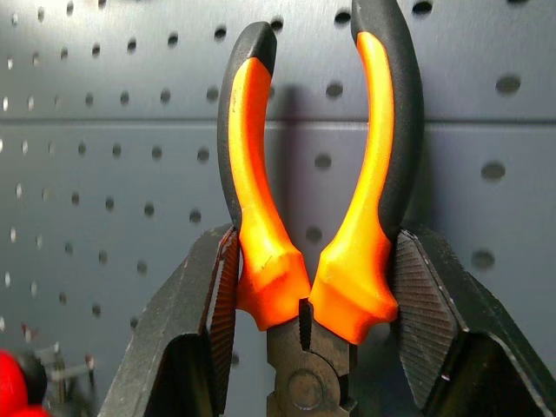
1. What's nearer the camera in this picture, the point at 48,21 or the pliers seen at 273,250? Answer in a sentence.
From the camera's viewpoint, the closer of the point at 48,21 and the pliers seen at 273,250 is the pliers seen at 273,250.
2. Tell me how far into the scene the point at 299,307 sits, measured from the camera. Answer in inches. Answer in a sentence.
The point at 299,307 has a depth from the camera of 3.3 inches.
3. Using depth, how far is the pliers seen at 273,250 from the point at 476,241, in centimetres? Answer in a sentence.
The segment joining the pliers seen at 273,250 and the point at 476,241 has a length of 5.8 centimetres.
